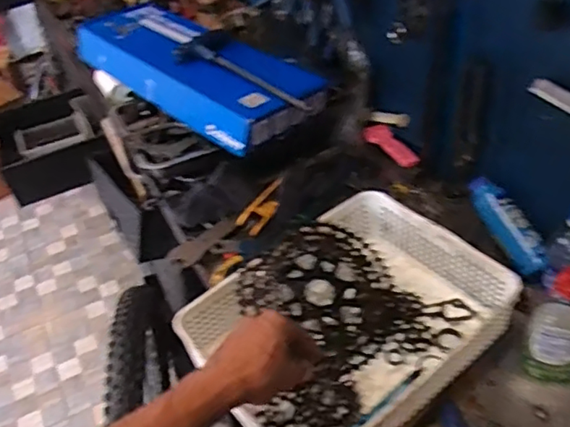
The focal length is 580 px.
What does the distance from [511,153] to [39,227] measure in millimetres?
1928

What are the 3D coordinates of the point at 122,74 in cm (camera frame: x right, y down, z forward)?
(-29.3, -25.1, 103.9)

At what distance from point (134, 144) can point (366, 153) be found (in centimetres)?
40.1

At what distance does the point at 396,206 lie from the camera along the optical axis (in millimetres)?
777

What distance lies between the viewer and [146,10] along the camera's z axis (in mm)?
1139

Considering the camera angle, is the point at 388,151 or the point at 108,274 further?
the point at 108,274

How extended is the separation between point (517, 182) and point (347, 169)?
0.923ft

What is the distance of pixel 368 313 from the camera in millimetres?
711

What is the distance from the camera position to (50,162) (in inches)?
54.39

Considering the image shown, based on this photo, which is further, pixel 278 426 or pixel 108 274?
pixel 108 274

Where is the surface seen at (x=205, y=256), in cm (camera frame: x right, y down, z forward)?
(-11.7, 6.4, 85.4)

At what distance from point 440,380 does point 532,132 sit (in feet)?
1.21

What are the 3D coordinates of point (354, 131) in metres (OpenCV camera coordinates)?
(0.123, -0.147, 1.032)

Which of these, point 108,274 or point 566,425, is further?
point 108,274

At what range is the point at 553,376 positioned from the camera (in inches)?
27.34

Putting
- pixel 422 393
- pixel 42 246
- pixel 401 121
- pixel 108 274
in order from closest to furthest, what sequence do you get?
pixel 422 393 < pixel 401 121 < pixel 108 274 < pixel 42 246

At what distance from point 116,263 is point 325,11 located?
1331 millimetres

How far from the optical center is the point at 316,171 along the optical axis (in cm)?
93.4

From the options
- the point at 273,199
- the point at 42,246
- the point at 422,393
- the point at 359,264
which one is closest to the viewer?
the point at 422,393

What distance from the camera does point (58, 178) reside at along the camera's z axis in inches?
54.97

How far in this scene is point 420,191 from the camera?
934 mm

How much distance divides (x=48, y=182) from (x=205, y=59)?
66.4 centimetres

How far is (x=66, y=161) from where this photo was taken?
54.68 inches
